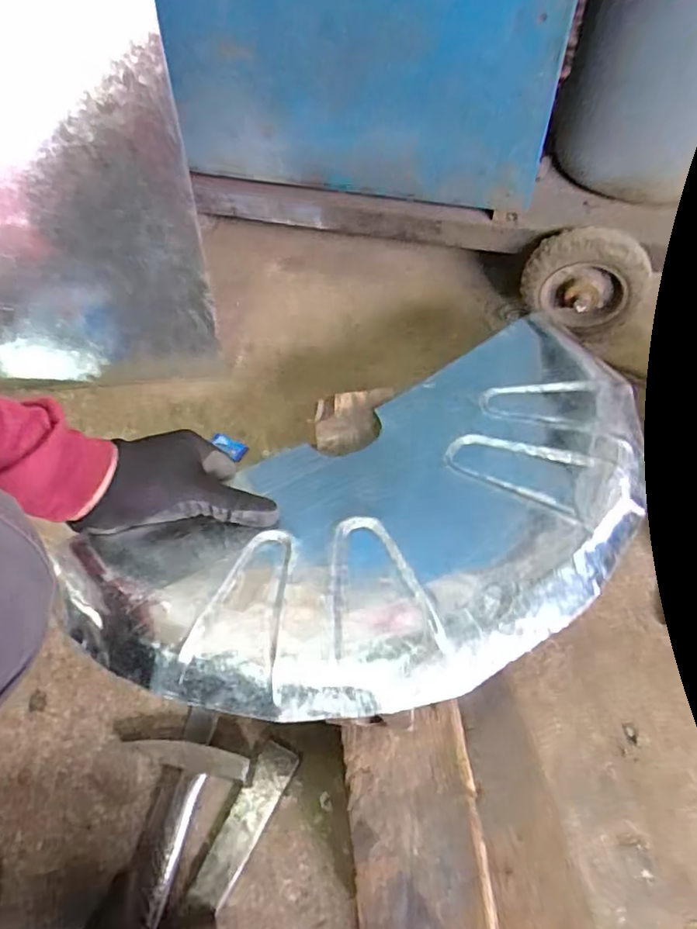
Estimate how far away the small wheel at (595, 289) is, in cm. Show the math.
Edges: (520, 280), (652, 280)
Real size ≈ 15.7 cm
Size in the image = 652 - 520 = 132 px
Focal length ≈ 580 px
Depth = focal length * real size / size in the image = 580 * 15.7 / 132 = 69.0 cm
